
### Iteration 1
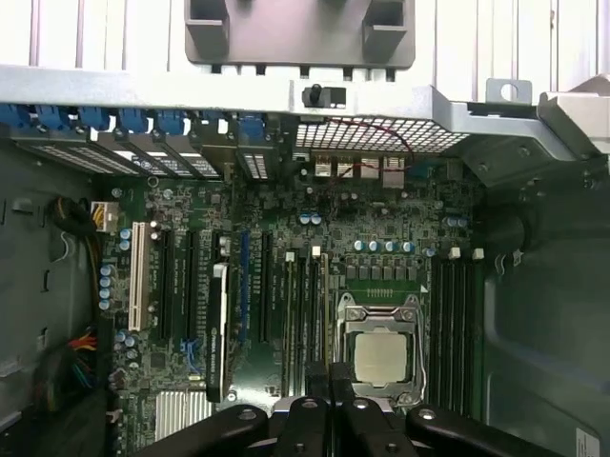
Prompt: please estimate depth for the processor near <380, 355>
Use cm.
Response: approx. 31.1 centimeters

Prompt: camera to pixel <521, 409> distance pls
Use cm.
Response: approx. 27.2 centimeters

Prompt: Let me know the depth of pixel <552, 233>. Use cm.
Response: approx. 24.5 centimeters


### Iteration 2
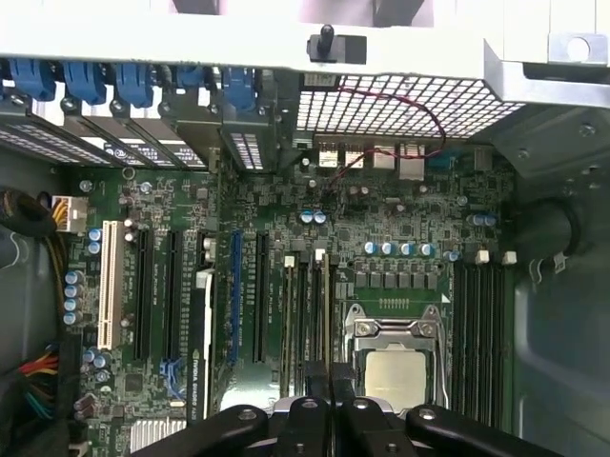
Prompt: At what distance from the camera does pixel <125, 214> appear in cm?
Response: approx. 26.4 centimeters

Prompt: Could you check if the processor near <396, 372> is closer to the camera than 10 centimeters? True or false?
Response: false


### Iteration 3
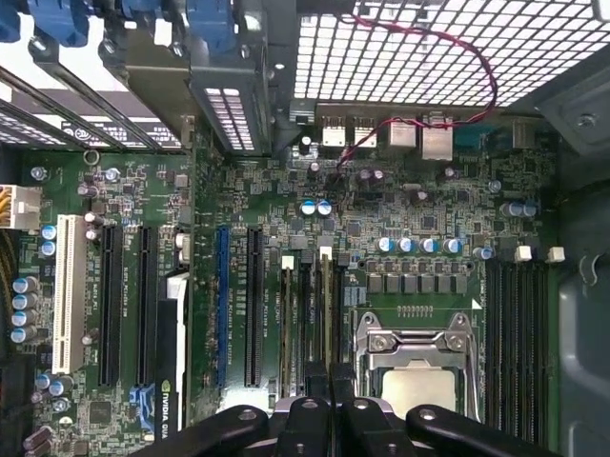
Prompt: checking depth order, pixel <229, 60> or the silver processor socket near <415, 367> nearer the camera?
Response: pixel <229, 60>


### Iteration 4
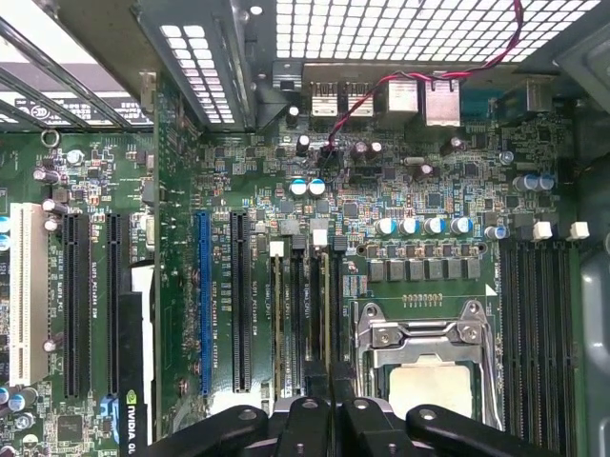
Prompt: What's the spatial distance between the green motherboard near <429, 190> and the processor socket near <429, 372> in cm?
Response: approx. 9.6 centimeters

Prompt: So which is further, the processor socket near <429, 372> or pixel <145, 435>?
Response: the processor socket near <429, 372>

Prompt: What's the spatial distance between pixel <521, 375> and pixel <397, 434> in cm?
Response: approx. 15.8 centimeters

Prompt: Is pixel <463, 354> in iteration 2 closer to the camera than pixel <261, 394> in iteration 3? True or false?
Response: false

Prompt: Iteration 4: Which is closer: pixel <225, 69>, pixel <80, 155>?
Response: pixel <225, 69>

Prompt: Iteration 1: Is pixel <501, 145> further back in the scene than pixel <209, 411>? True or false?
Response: false

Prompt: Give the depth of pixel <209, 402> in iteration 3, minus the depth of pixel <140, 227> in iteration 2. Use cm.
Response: -8.1 centimeters

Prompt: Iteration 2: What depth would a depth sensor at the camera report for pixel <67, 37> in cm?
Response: approx. 11.7 centimeters

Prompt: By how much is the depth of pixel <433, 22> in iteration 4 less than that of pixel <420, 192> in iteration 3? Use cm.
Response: 8.3 centimeters

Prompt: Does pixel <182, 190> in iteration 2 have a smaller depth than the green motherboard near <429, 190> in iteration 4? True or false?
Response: false

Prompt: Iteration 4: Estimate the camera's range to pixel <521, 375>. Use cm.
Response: approx. 20.3 centimeters

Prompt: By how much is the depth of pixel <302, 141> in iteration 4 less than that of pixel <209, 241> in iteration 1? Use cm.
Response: 12.5 centimeters

